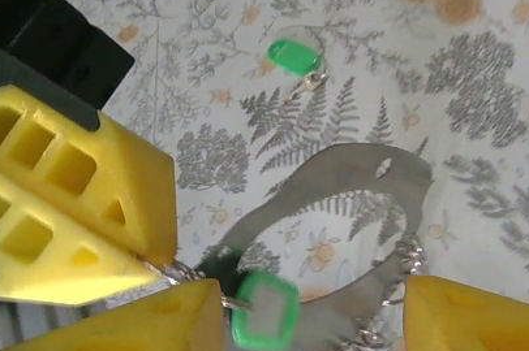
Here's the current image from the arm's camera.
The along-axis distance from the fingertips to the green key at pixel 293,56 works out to 30 cm.
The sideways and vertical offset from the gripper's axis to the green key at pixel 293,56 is 1 cm left and 6 cm down.
